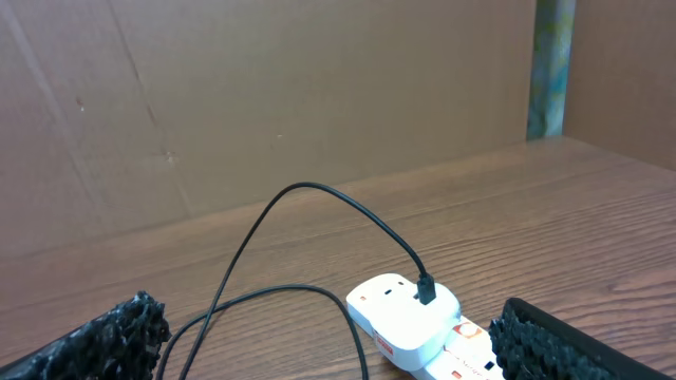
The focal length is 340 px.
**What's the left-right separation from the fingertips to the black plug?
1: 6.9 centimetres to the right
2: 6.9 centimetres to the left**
1

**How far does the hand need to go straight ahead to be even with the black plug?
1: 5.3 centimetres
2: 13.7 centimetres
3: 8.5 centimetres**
2

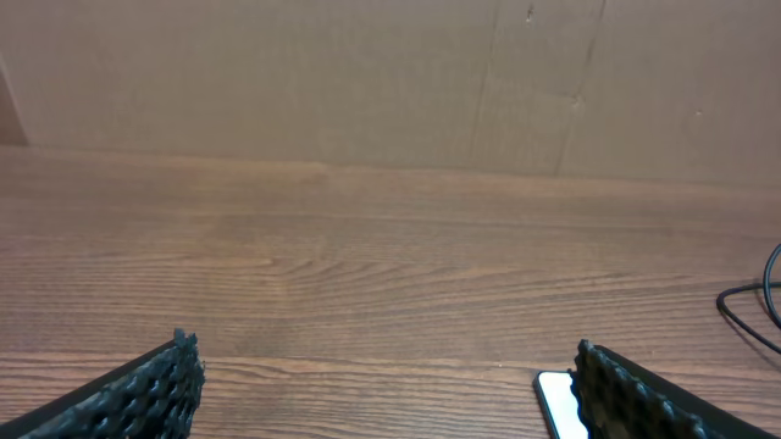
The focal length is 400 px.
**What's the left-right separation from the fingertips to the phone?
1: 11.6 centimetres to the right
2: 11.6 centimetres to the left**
1

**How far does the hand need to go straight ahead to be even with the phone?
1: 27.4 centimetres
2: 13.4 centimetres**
2

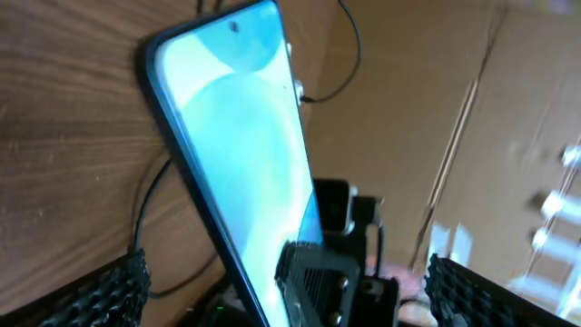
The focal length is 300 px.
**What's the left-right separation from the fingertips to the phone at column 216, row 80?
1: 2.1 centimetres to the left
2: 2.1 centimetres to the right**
1

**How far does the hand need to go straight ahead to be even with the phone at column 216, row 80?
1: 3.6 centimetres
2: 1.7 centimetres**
2

